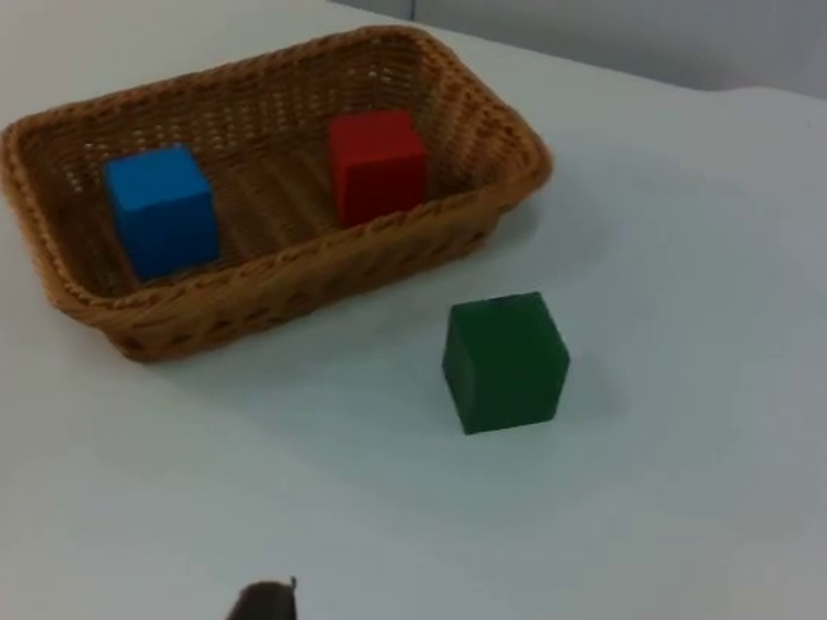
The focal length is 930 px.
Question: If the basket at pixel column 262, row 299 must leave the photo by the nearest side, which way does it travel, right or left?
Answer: Left

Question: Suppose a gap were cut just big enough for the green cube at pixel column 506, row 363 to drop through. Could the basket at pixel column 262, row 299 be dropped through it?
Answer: No

